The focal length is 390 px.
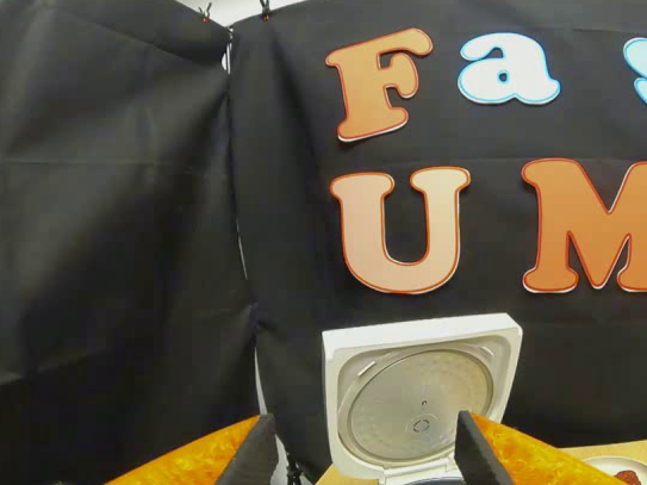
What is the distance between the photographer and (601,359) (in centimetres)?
62.1

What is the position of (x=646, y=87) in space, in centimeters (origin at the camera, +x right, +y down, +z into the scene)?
(70.0, -41.7, 55.1)

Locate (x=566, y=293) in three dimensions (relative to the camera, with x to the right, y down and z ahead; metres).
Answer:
(0.500, 0.115, 0.664)

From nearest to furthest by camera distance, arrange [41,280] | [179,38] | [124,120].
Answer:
1. [41,280]
2. [124,120]
3. [179,38]

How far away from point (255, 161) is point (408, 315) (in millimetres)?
586

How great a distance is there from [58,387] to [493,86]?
1.10m

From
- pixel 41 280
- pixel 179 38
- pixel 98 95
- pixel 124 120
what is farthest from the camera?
pixel 179 38

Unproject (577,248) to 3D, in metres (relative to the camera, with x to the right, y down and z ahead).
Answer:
(0.513, 0.007, 0.651)

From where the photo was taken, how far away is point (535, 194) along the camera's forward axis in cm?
68.9

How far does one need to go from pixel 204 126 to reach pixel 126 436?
0.84m

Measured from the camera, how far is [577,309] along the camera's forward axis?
2.140 ft

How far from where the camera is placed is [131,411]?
63.3 cm

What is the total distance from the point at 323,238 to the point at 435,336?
0.59 m

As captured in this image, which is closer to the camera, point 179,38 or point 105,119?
point 105,119

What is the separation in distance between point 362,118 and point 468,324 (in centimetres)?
64.2

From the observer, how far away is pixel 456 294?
2.553 ft

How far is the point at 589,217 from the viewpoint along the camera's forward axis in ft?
2.09

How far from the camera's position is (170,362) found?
2.468 ft

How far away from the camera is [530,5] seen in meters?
0.66

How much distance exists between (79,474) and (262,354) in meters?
0.62

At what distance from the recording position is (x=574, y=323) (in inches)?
25.73

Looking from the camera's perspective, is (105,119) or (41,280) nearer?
(41,280)

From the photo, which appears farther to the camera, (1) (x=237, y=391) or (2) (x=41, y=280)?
(1) (x=237, y=391)
